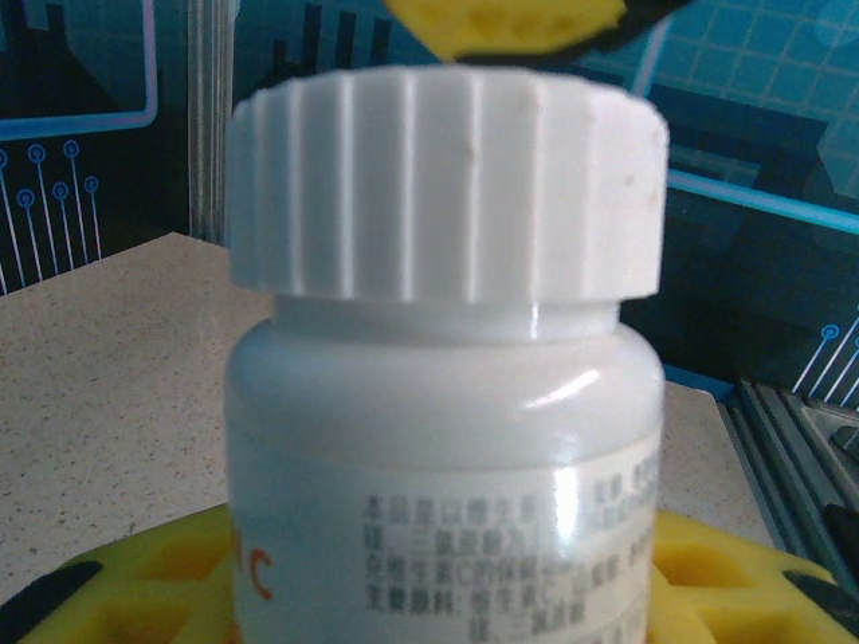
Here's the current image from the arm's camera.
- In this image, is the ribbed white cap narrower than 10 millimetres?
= No.
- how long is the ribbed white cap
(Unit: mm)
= 49
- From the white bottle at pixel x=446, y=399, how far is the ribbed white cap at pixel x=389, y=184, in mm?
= 20
